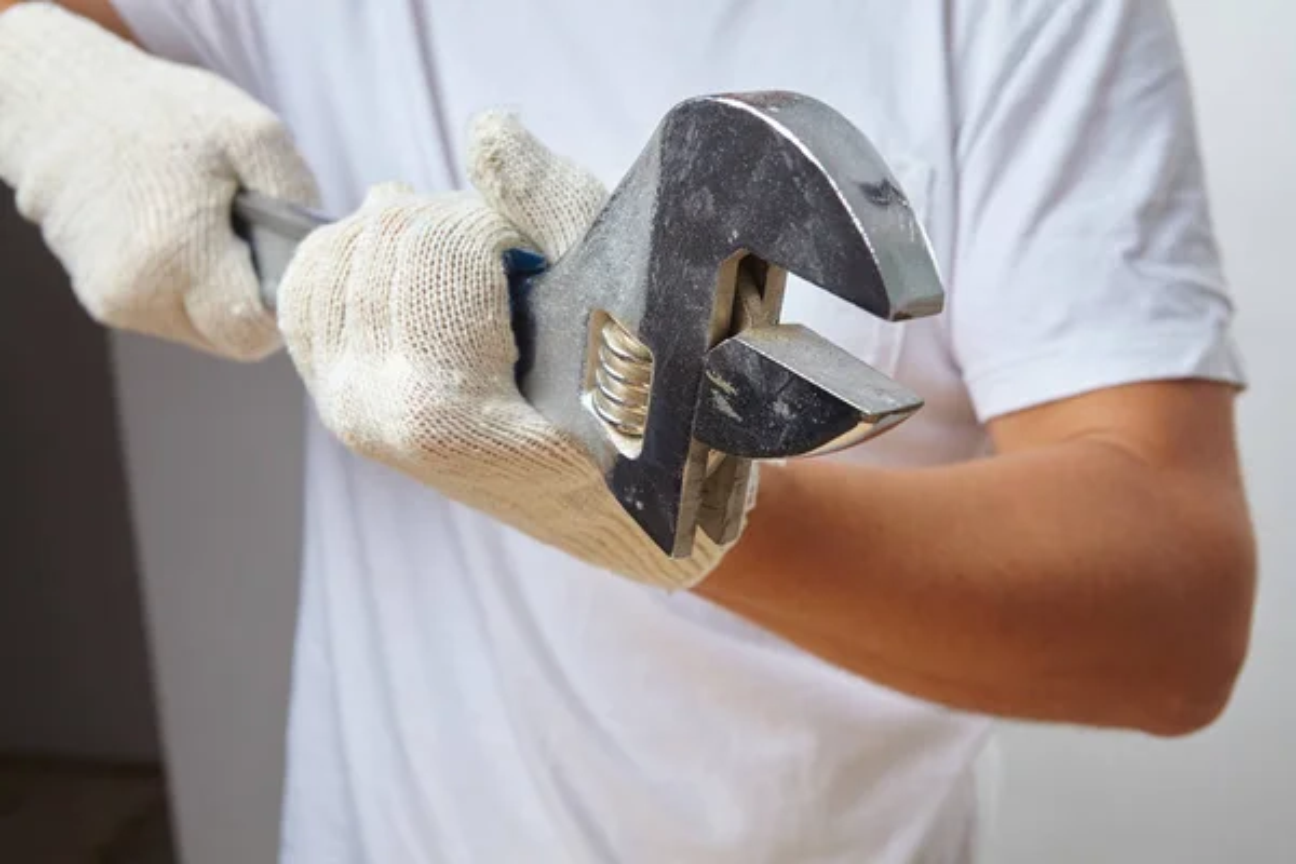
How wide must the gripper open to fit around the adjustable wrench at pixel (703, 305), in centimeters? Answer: About 10.3cm.
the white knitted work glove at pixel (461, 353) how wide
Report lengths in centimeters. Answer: About 10.0cm.
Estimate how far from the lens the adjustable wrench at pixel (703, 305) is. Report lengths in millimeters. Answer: About 516mm.
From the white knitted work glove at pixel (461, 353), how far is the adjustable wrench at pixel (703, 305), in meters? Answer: About 0.093m.
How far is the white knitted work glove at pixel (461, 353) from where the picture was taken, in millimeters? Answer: About 583mm.
